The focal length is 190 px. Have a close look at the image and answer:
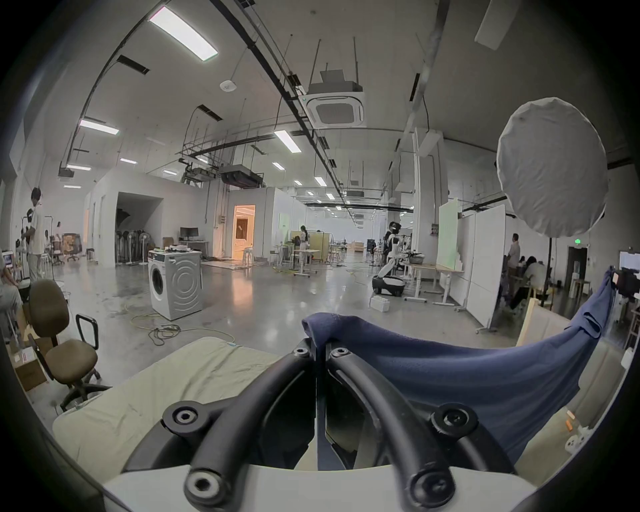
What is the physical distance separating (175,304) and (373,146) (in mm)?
7615

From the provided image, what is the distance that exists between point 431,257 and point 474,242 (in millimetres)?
2411

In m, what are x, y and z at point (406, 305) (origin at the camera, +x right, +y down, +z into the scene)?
(1.563, 0.890, 3.151)

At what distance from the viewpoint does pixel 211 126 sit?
16.728 feet

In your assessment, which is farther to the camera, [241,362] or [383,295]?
[383,295]

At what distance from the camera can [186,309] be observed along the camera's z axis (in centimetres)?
200.6

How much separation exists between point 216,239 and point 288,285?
4234 millimetres

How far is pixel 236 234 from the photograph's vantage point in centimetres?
707.9

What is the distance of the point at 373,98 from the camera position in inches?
153.67

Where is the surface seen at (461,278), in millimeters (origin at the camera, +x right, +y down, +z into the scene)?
(2715, 423, 2980)

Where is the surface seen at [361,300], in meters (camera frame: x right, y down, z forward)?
(0.773, 0.827, 3.451)

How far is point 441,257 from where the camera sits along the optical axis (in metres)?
3.628

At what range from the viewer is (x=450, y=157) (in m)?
4.935

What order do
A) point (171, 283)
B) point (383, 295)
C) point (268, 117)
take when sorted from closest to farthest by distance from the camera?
point (171, 283)
point (383, 295)
point (268, 117)

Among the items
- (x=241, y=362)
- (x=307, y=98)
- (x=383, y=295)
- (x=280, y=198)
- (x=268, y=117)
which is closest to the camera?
(x=241, y=362)

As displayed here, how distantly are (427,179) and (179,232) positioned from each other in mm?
8626

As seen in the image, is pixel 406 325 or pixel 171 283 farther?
pixel 406 325

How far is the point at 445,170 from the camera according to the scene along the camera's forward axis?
4.746m

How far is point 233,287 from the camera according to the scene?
3.740 metres

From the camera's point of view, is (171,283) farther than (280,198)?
No

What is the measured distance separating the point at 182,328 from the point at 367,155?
7901 millimetres

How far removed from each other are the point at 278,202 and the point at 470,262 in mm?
6335

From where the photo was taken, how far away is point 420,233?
16.787 feet
